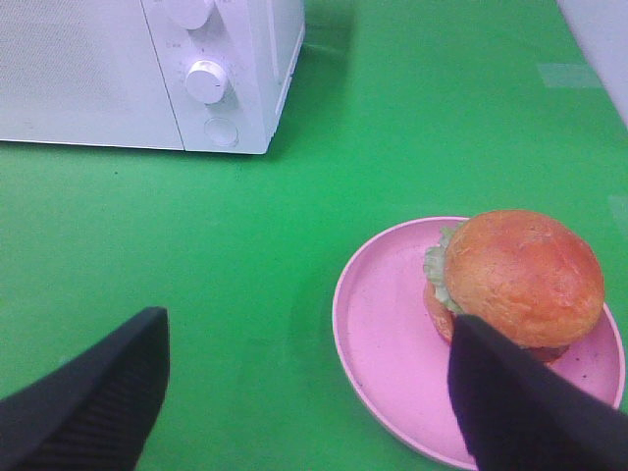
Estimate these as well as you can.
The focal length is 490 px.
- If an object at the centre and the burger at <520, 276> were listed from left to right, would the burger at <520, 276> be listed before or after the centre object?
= after
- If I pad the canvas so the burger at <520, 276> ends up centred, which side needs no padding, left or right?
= left
